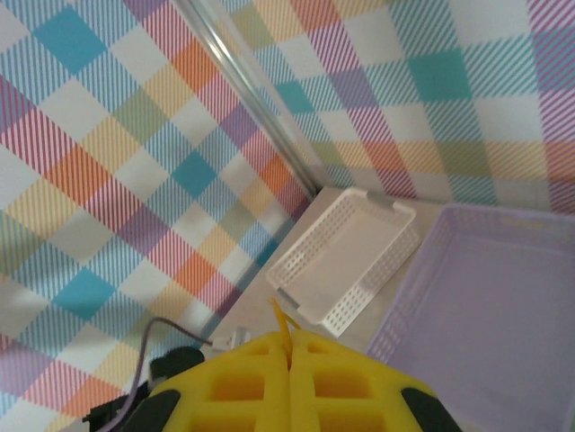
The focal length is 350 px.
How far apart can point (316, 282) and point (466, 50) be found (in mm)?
529

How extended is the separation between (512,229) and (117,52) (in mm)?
809

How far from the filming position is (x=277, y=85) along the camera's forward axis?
2.707 ft

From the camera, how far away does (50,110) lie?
64.2cm

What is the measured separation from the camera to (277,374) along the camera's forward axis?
0.069m

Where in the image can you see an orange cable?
[284, 326]

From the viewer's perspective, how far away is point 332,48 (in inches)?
25.26

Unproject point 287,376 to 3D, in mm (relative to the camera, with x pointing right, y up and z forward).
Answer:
(1, -31, 68)

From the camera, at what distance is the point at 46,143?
0.646 metres

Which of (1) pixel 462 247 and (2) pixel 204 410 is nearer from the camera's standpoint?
(2) pixel 204 410

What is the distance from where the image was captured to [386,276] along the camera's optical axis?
0.699 m

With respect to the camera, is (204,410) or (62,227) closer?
(204,410)

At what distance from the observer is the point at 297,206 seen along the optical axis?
1.079 metres

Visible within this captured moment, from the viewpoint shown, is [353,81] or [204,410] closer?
[204,410]

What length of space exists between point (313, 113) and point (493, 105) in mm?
390

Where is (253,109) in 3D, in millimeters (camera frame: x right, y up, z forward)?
(-76, 279, 913)

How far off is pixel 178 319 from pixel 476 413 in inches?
25.94

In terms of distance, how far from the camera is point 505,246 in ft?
2.063
